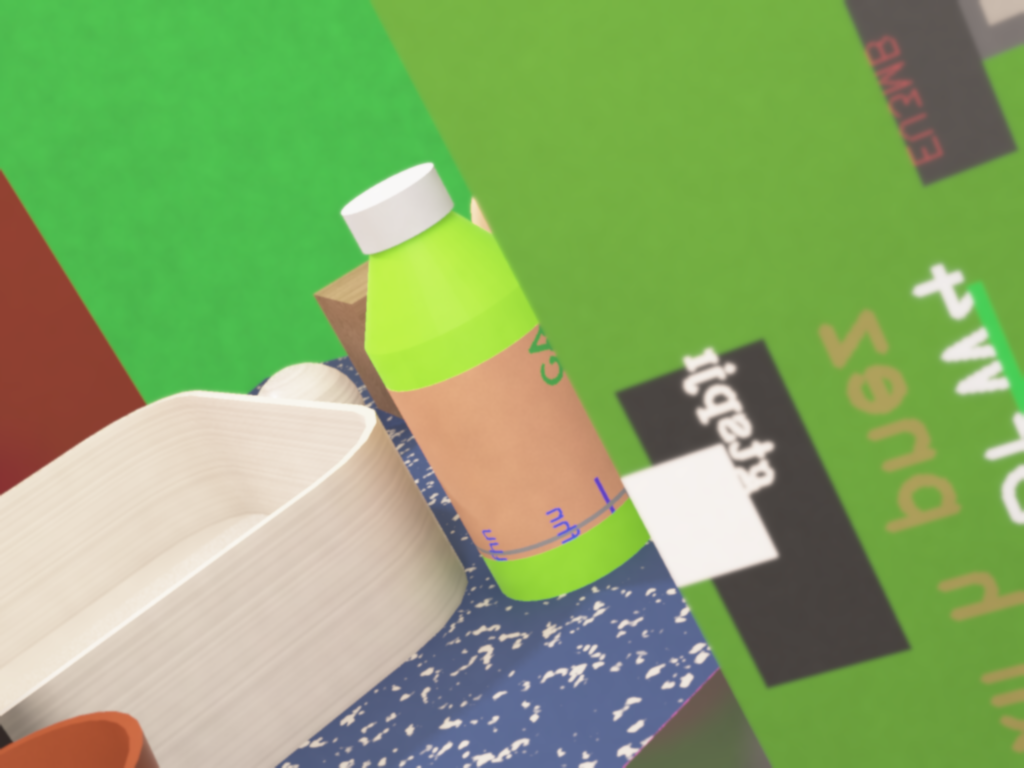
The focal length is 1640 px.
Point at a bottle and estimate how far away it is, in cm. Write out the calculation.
Position in the image: (487, 394)
Endpoints: (374, 187), (583, 585)
Size in the image = √((583 − 374)² + (585 − 187)²) = 450 px
Real size ≈ 13.2 cm
Depth = focal length × real size / size in the image = 1640 × 13.2 / 450 = 48.1 cm
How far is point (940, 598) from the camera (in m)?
0.221
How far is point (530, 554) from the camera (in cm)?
48.3
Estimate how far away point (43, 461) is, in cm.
92.4
